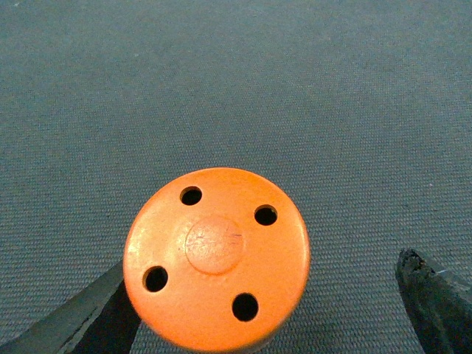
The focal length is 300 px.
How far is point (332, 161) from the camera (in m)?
0.181
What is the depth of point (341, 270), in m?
0.143
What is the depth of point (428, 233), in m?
0.153
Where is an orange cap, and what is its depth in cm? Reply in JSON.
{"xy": [217, 257], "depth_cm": 6.9}
